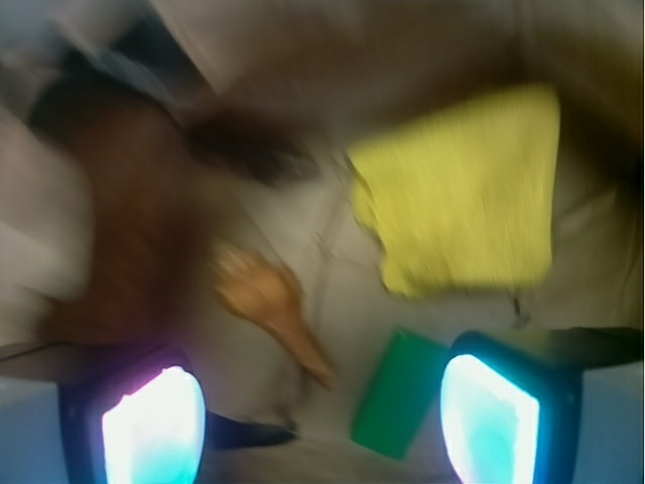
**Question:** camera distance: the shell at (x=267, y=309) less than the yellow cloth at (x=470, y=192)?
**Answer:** No.

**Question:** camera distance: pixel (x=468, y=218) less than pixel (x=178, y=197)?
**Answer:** Yes.

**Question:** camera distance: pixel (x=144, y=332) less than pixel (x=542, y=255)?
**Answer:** No.

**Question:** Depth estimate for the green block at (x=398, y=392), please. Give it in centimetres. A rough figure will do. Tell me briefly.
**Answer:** The distance between the lens and the green block at (x=398, y=392) is 16 cm.

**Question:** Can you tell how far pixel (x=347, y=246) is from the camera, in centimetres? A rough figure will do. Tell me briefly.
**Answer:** The estimated depth of pixel (x=347, y=246) from the camera is 17 cm.

